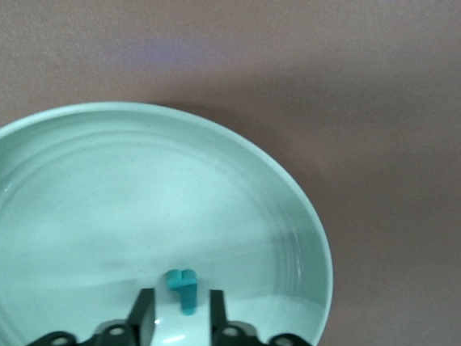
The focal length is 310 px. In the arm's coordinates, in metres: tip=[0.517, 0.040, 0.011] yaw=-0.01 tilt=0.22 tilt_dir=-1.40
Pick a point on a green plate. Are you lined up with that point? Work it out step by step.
Green plate: at (65, 203)
Going straight down, the gripper lands at: (183, 298)
Offset right in the image ≈ -0.058 m
Offset up in the image ≈ 0.056 m
Image right, in the arm's axes = (cos(yaw), sin(yaw)) = (cos(-0.01), sin(-0.01)) = (1.000, -0.010)
Image up, in the arm's axes = (-sin(yaw), cos(yaw)) = (0.010, 1.000)
Move = offset right × image right + offset up × image up = -0.058 × (1.000, -0.010) + 0.056 × (0.010, 1.000) = (-0.057, 0.057) m
New position = tip + move = (0.517, 0.040) + (-0.057, 0.057) = (0.460, 0.097) m
Length of the move = √((-0.057)² + 0.057²) = 0.081 m
Lined up (within 0.02 m)? 0.081 ≥ 0.02, so no
